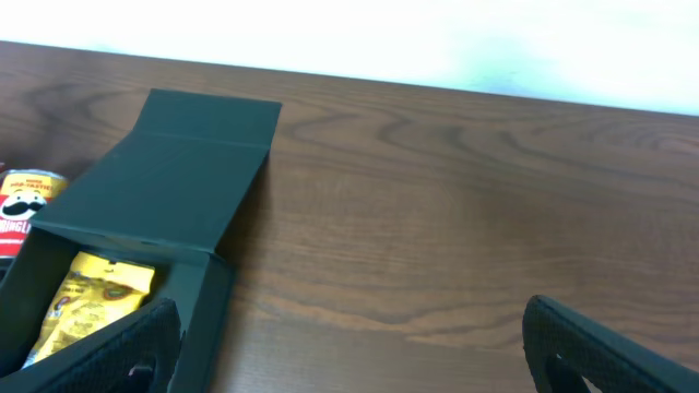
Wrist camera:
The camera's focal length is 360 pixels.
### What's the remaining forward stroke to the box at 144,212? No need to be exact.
about 10 in

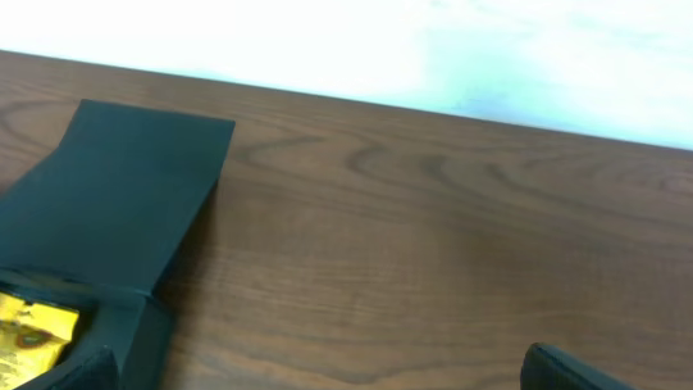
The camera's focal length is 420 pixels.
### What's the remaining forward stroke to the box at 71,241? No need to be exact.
about 11 in

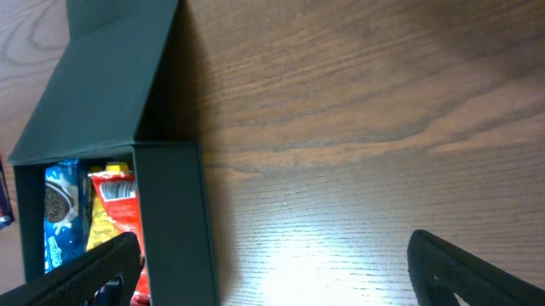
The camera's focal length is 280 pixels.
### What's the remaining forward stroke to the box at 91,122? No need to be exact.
about 7 in

